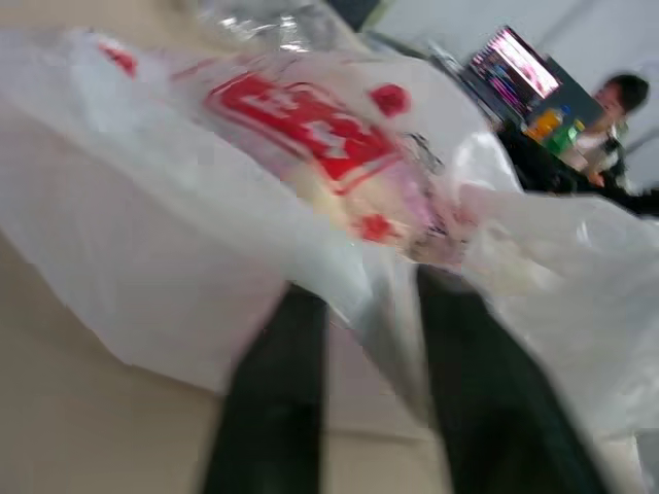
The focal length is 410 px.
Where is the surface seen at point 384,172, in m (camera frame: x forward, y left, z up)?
(0.199, -0.027, 0.038)

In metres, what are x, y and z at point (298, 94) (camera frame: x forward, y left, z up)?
(0.203, 0.016, 0.078)

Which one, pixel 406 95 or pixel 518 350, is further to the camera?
pixel 406 95

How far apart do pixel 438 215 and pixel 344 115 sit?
6.9 centimetres

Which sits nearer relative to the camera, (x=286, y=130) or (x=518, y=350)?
(x=518, y=350)

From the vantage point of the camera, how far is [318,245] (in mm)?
83

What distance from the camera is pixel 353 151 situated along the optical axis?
195mm

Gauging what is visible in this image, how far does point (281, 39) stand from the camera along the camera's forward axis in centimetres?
34.6

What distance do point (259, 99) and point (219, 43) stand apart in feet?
0.489

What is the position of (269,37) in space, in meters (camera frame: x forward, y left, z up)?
(0.335, 0.050, 0.176)

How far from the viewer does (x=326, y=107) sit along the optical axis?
20.5cm

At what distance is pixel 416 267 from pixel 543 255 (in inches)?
3.52

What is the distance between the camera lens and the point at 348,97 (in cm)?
21.5

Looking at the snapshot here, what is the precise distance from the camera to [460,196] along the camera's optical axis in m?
0.211

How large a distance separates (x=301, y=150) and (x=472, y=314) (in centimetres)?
12.8

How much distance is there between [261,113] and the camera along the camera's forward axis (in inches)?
7.52

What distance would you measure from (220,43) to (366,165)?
0.625ft

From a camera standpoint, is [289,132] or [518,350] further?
[289,132]

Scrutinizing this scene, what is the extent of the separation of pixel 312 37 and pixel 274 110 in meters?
0.234

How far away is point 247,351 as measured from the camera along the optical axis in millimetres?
68

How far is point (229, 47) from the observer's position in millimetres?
312
